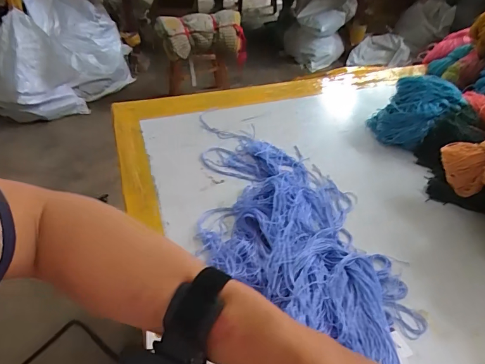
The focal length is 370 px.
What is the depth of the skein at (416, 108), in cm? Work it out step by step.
Edge pixels: (378, 141), (446, 80)
True size: about 16.9 cm
Size in the image = sqrt((446 - 378)^2 + (141 - 80)^2) = 91 px
Depth = focal length * true size / size in the image = 370 * 16.9 / 91 = 68.7 cm
